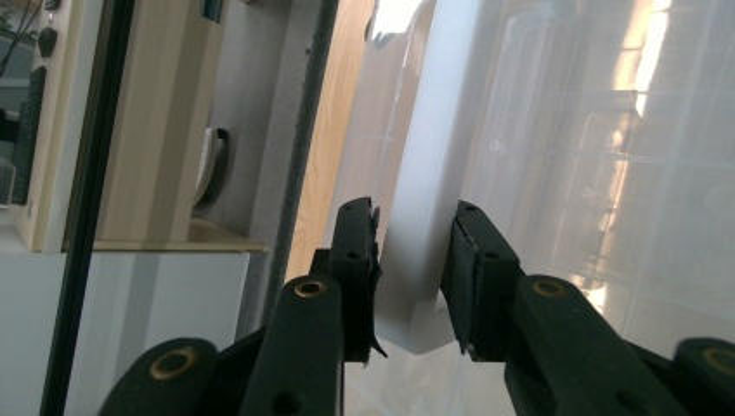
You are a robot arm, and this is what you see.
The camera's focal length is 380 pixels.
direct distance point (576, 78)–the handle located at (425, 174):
251 mm
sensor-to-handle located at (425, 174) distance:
101 mm
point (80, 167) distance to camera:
1041 mm
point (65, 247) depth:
1063 mm
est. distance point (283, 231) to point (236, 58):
973 mm
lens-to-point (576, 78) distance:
286 mm
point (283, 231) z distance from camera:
1487 mm
